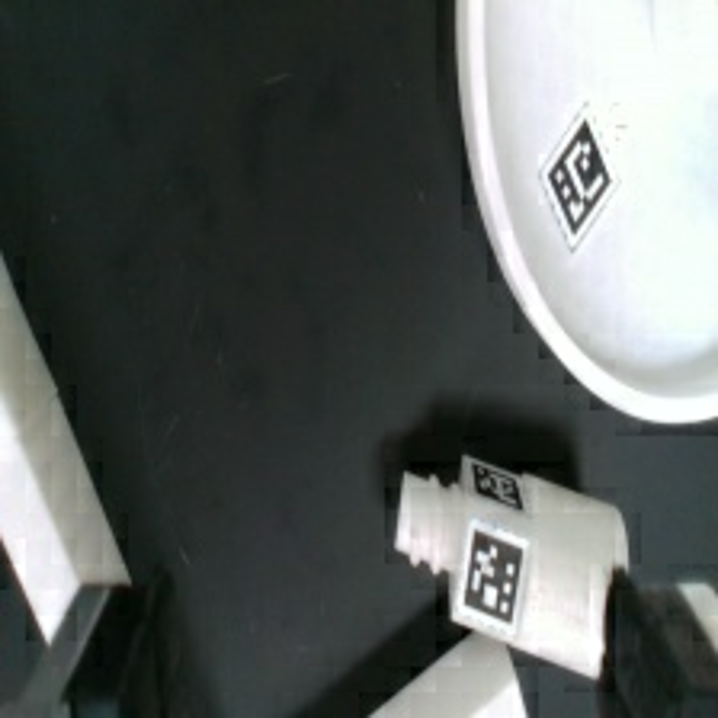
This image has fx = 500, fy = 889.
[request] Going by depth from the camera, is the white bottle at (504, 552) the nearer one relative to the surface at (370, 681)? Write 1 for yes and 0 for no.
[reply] 1
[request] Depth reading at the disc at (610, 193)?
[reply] About 22.2 centimeters.
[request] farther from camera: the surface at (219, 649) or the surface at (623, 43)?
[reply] The surface at (219, 649).
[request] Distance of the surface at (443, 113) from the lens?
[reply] About 21.5 centimeters.
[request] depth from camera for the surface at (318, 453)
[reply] About 23.6 centimeters.
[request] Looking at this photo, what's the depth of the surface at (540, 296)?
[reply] About 21.2 centimeters.
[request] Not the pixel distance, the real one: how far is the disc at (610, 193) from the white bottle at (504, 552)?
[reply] About 9.9 centimeters.
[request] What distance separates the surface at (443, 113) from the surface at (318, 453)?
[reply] About 10.2 centimeters.
